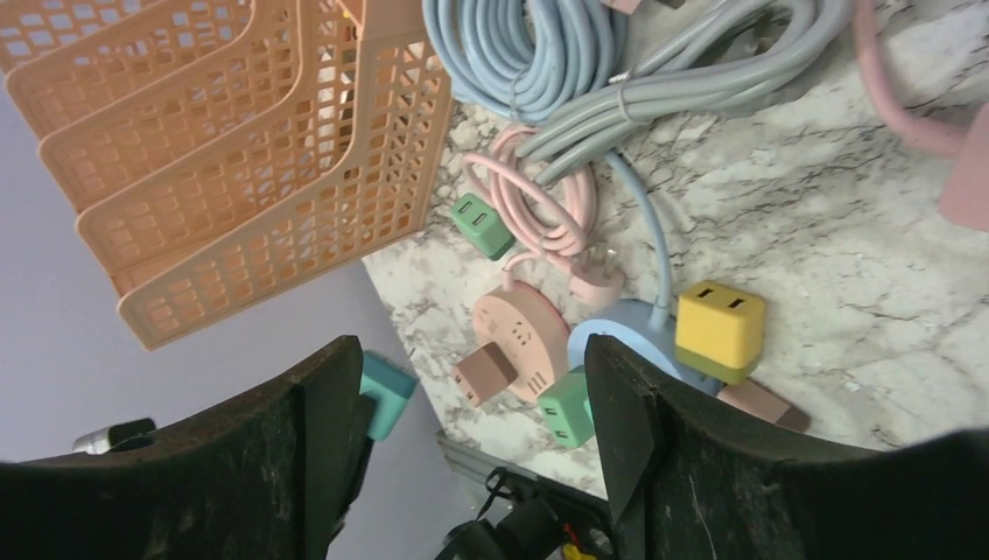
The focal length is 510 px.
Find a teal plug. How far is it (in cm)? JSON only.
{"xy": [478, 222], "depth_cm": 39.2}
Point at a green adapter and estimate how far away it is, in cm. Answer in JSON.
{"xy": [565, 403], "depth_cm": 33.5}
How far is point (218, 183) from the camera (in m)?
0.43
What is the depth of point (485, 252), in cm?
40.6
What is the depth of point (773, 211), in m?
0.24
